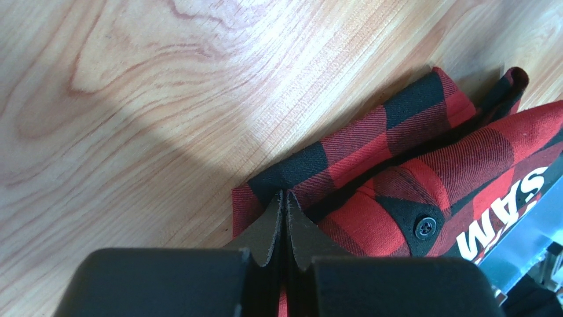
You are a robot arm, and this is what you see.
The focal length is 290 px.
From the camera's point of view, how much farther is pixel [411, 74] than the black button at [425, 226]? Give it in centimeters. Answer: 2.7
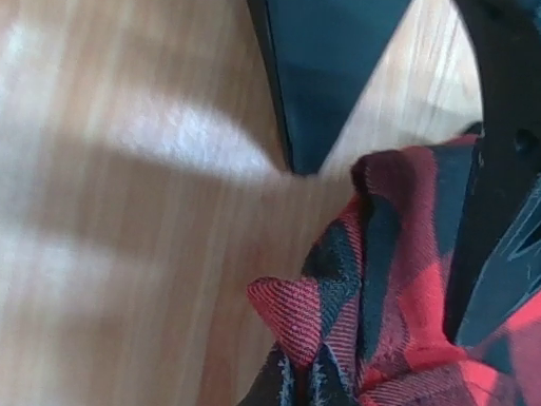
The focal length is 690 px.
From the camera's point of view, how much farther is pixel [269, 212] than pixel [458, 319]? Give it in centimeters. Answer: 6.9
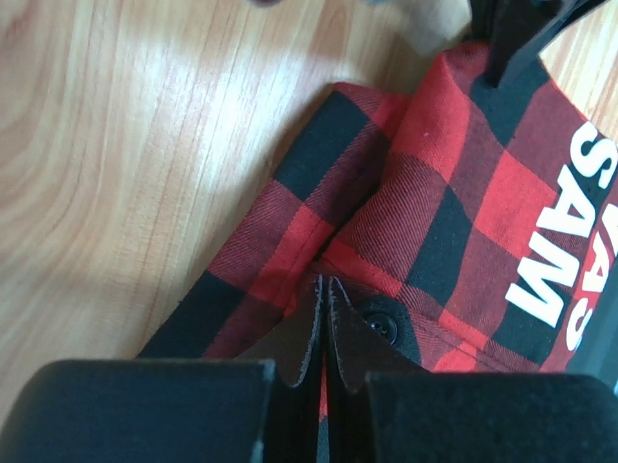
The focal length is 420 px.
From the camera's point of view, how much farther is pixel [609, 161] than pixel [248, 30]? Give it in centimeters. Answer: 6.6
